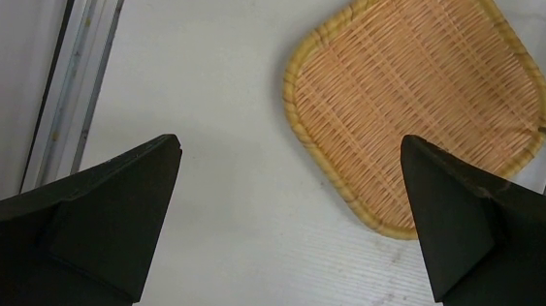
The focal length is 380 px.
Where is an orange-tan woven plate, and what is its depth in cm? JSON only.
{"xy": [422, 58], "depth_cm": 32.5}
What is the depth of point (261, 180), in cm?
32.2
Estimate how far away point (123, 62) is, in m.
0.31
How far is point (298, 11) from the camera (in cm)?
32.1
